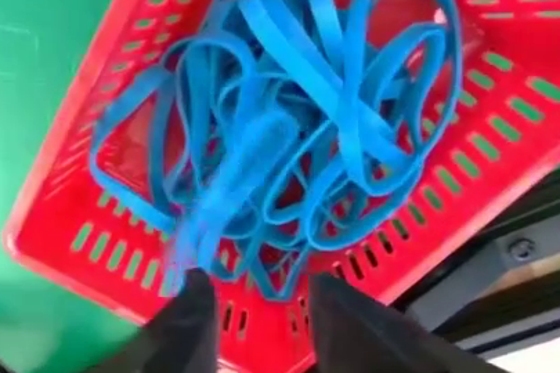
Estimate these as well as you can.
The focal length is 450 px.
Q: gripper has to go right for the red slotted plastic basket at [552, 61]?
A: yes
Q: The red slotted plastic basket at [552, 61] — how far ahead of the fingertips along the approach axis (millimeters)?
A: about 33mm
